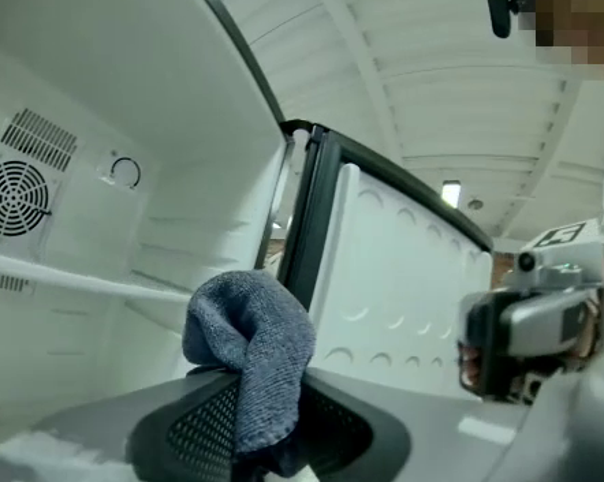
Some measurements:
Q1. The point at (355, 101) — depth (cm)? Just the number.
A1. 184

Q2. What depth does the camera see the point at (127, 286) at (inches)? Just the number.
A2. 4

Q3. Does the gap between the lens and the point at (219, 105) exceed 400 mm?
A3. Nope.

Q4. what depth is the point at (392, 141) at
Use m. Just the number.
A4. 2.05

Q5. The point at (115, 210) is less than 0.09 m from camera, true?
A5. Nope.

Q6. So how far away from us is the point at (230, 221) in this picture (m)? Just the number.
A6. 0.21

